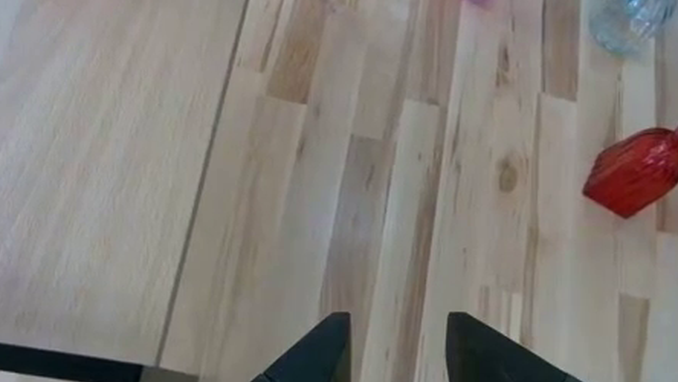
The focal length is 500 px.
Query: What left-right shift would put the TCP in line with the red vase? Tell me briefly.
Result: Approximately 230 millimeters to the right.
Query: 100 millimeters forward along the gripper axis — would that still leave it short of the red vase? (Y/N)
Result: Y
